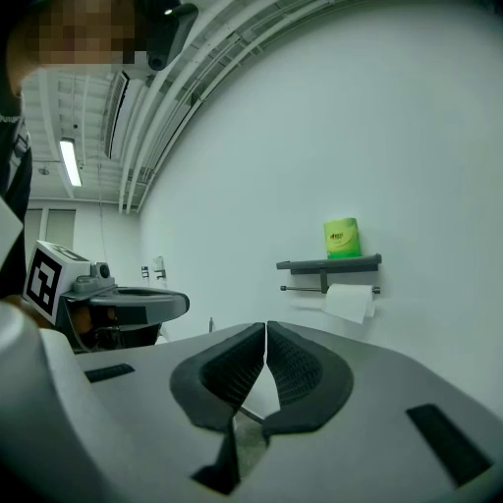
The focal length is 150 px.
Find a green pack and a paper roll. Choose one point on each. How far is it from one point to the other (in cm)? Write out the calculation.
Green pack: pixel (341, 238), depth: about 34.8 cm
Paper roll: pixel (350, 303), depth: about 32.3 cm
Difference in the image plane: about 16.0 cm
Depth difference = 34.8 - 32.3 = 2.5 cm
Total distance = sqrt(difference in the image plane^2 + depth difference^2) = sqrt(16.0^2 + 2.5^2) = 16.2 cm
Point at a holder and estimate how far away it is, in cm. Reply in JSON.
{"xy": [328, 264], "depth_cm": 35.9}
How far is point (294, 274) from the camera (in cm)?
52.6
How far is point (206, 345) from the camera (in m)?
0.064
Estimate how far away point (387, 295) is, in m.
0.343
